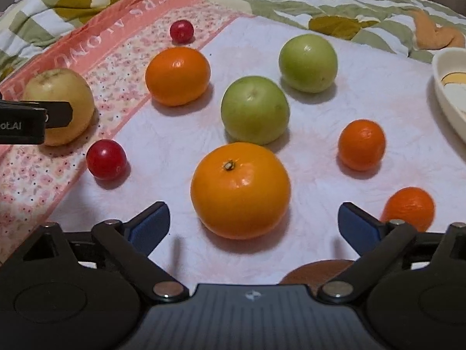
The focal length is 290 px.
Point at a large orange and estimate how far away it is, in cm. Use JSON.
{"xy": [241, 189], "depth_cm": 14.9}
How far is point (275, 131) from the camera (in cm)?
20.8
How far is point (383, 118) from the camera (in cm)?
24.7
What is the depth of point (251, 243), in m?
0.17
